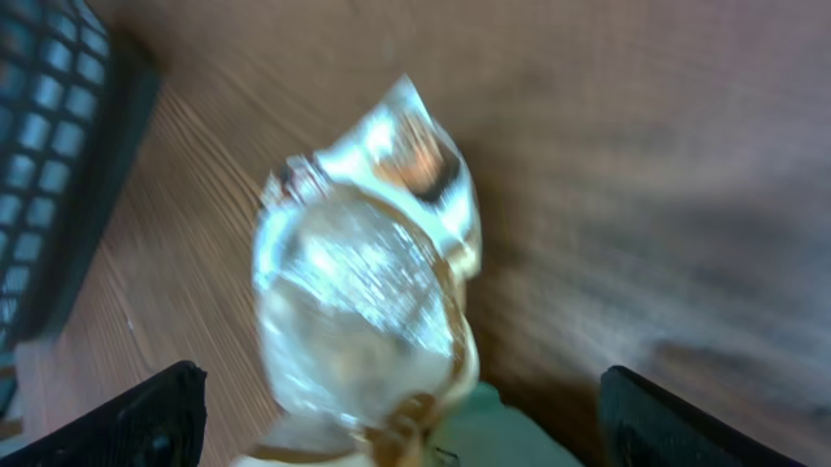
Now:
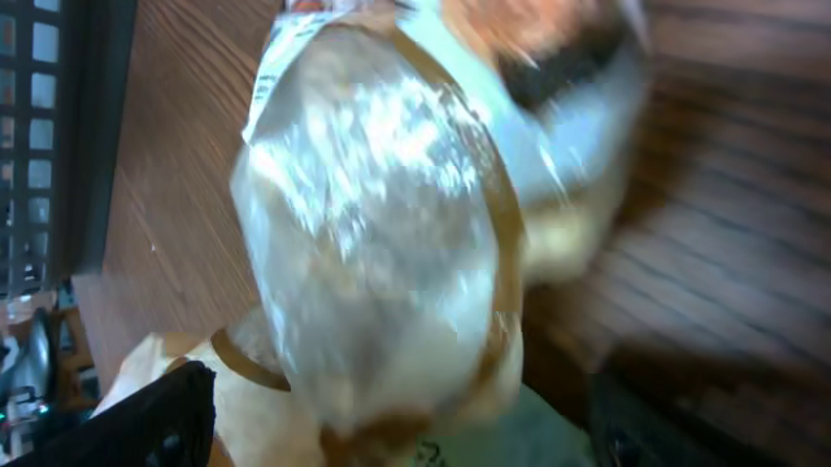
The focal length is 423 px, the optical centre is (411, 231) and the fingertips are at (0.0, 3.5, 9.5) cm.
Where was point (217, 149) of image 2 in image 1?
[215, 249]
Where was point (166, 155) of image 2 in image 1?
[161, 244]
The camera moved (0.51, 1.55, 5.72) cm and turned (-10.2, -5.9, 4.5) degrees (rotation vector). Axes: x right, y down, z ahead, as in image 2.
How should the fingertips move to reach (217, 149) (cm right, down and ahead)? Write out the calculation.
Same point in image 1: (215, 249)
Lens distortion: small
Corrected for the turn = (215, 249) rotated by (10.2, 5.9, -4.5) degrees = (264, 187)
Parallax in x = 264 - 217 = 47 px
Pixels from centre = 264 - 411 = -147 px
Depth = (focal length × move right - pixels from centre × move ahead) / parallax = (423 × 0.51 - (-147) × 5.72) / 47 = (215.73 - (-840.84)) / 47 = 1056.57 / 47 = 22.5 cm
Right of the camera = (x - centre x) × depth / focal length = (217 - 411) × 22.5 / 423 = -10.3 cm
Down from the camera = (y - centre y) × depth / focal length = (149 - 231) × 22.5 / 423 = -4.4 cm
Offset = (right, down, depth) - fingertips = (-10.3, -4.4, 22.5) - (0.0, 3.5, 9.5) = (-10.3, -7.9, 13.0) cm
Would the fingertips close on that exact spot? no
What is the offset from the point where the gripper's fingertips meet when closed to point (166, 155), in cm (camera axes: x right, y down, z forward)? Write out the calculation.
Same point in image 1: (161, 244)
Lens distortion: small
Corrected for the turn = (161, 244) rotated by (10.2, 5.9, -4.5) degrees = (214, 187)
Parallax in x = 214 - 166 = 48 px
Pixels from centre = 214 - 411 = -197 px
Depth = (focal length × move right - pixels from centre × move ahead) / parallax = (423 × 0.51 - (-197) × 5.72) / 48 = (215.73 - (-1126.84)) / 48 = 1342.57 / 48 = 28.0 cm
Right of the camera ≈ -16.3 cm
Down from the camera ≈ -5.2 cm
Offset = (right, down, depth) - fingertips = (-16.3, -5.2, 28.0) - (0.0, 3.5, 9.5) = (-16.3, -8.7, 18.5) cm
Would the fingertips close on that exact spot? no
